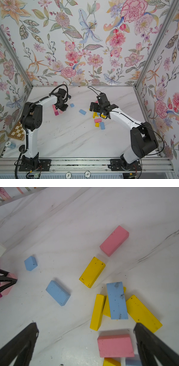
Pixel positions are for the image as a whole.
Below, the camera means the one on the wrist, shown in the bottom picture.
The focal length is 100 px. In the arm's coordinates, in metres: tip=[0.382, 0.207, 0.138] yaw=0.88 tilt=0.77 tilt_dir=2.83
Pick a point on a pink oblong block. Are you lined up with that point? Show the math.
Pink oblong block: pixel (115, 345)
Spot straight below the gripper: (104, 314)
Gap right in the picture ≈ 0.017 m
Gap up in the picture ≈ -0.048 m
Picture right, in the arm's axes = (cos(yaw), sin(yaw)) = (cos(0.88), sin(0.88)) = (0.637, 0.771)
Picture up, in the arm's axes = (-sin(yaw), cos(yaw)) = (-0.771, 0.637)
Move = gap right × picture right + gap up × picture up = 0.017 × (0.637, 0.771) + (-0.048) × (-0.771, 0.637) = (0.048, -0.017) m
Goal = tip + move = (0.382, 0.207) + (0.048, -0.017) = (0.430, 0.190) m
Length of the move = √(0.048² + (-0.017)²) = 0.051 m
Lined up (within 0.02 m)? 0.051 ≥ 0.02, so no
